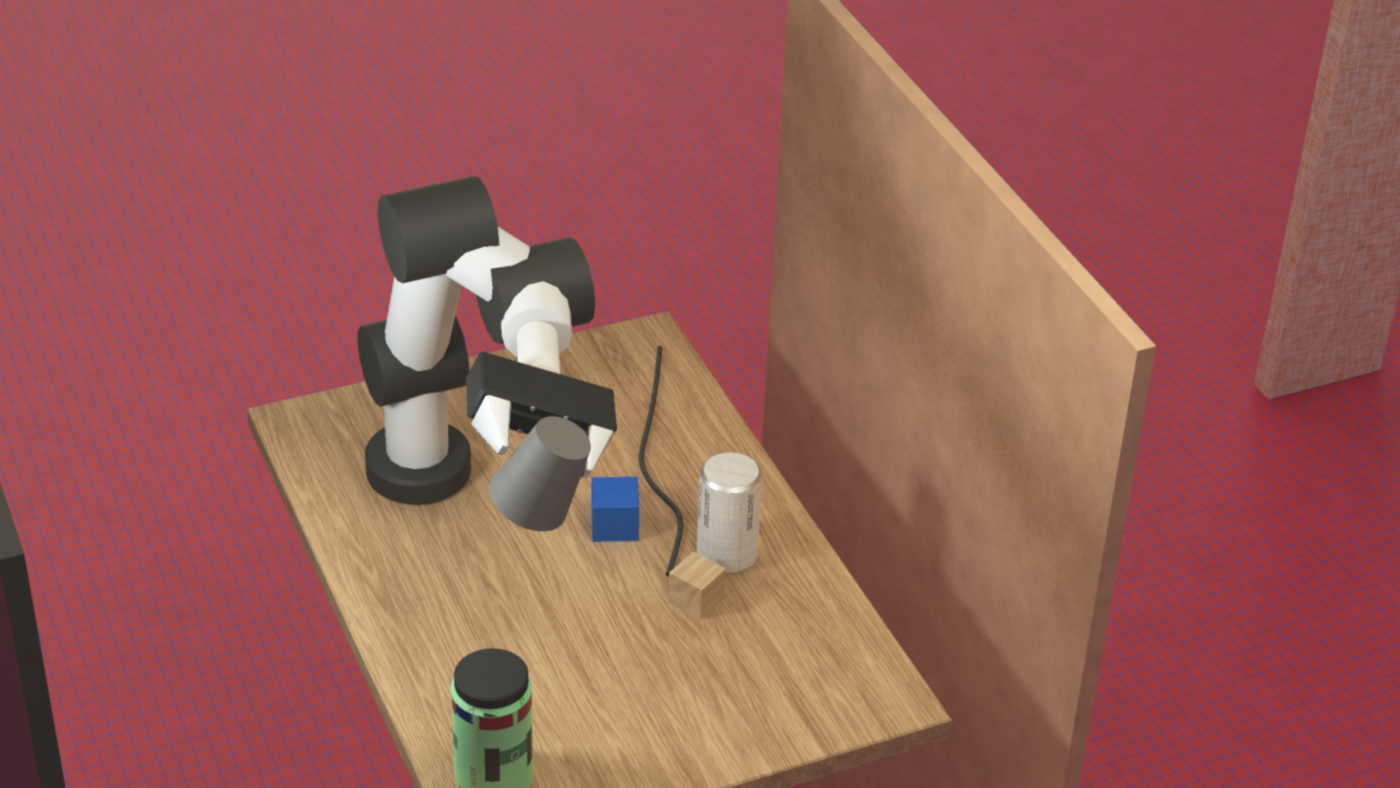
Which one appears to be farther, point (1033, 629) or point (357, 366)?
point (357, 366)

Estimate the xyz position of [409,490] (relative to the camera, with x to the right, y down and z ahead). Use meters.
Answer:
(-0.320, 0.106, 2.863)

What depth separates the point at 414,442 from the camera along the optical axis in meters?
2.85

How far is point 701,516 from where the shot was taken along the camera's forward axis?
2777mm

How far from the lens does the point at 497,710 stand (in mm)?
2457

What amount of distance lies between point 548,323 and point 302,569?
4.655 ft

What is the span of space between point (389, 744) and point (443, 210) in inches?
49.20

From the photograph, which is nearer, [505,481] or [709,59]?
[505,481]

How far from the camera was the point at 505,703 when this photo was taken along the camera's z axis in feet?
8.05

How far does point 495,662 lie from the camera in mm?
2485

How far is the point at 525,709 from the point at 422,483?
17.92 inches

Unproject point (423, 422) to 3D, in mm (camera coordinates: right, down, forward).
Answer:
(-302, 31, 2837)

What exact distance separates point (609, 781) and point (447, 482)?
46.0cm

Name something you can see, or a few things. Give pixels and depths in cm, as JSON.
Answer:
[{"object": "cup", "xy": [542, 475], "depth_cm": 239.9}]

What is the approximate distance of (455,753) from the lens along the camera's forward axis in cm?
252.0

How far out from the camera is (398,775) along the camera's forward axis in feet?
11.67

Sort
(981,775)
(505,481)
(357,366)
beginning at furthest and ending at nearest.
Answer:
(357,366), (981,775), (505,481)

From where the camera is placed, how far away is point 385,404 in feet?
9.19
